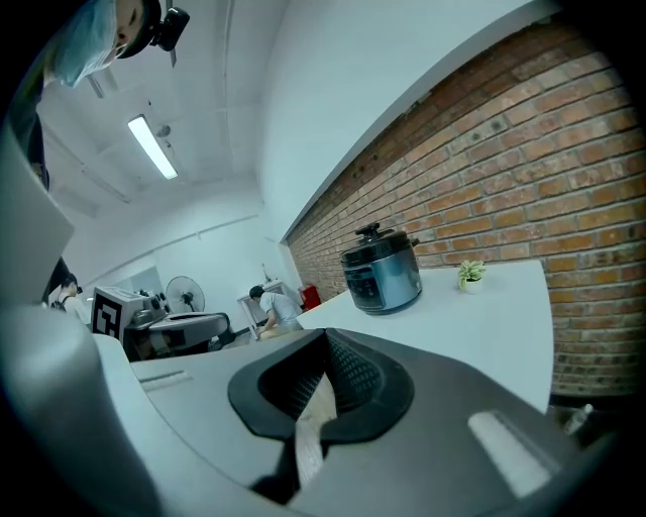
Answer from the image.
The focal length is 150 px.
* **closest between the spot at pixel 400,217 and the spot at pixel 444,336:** the spot at pixel 444,336
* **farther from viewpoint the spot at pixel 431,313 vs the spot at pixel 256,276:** the spot at pixel 256,276
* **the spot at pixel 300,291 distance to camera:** 241 centimeters
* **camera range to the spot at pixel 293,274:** 290 centimeters
